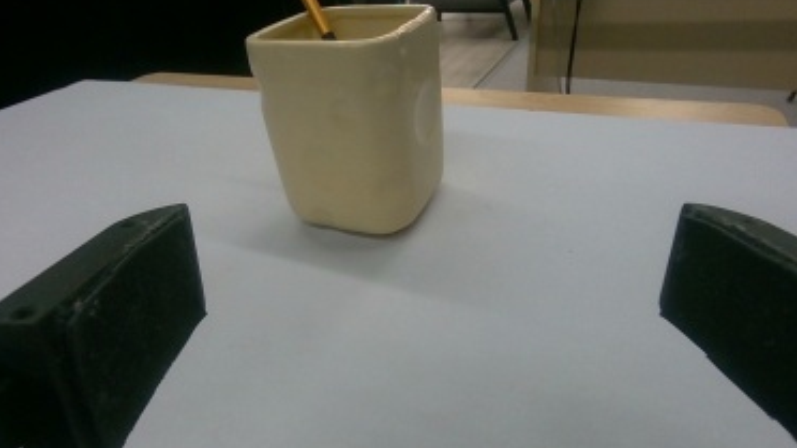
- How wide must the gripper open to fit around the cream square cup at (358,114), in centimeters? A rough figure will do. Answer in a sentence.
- The physical width of the cream square cup at (358,114) comes out to 10 centimeters.
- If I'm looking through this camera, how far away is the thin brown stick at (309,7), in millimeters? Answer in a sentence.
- The camera sees the thin brown stick at (309,7) at a depth of 270 millimeters.
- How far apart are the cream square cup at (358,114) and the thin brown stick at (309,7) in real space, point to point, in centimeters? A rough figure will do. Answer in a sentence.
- The segment joining the cream square cup at (358,114) and the thin brown stick at (309,7) has a length of 9 centimeters.
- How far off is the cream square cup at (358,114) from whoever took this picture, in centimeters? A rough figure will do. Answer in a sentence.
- The estimated depth of the cream square cup at (358,114) from the camera is 22 centimeters.
